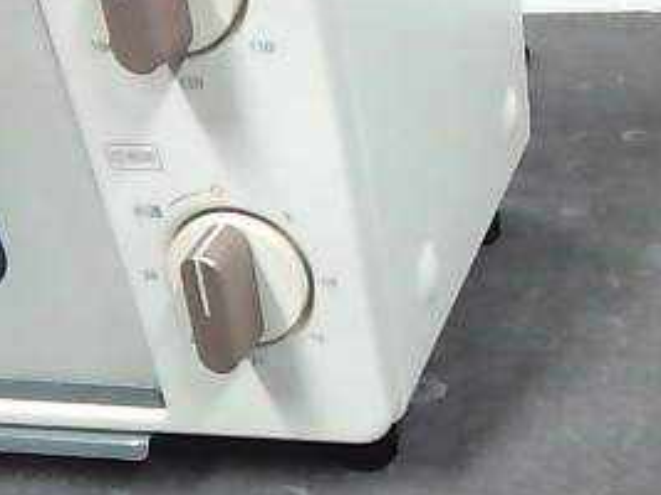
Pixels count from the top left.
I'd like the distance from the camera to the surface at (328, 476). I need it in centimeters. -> Its depth is about 33.4 centimeters.
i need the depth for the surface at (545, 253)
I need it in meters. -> Maybe 0.437 meters.
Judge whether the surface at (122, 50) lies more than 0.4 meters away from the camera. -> no
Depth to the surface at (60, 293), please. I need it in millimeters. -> Its depth is about 312 millimeters.
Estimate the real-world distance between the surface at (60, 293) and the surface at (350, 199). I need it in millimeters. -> Best guess: 90 millimeters.
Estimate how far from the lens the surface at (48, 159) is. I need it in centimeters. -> The surface at (48, 159) sits about 29.0 centimeters away.
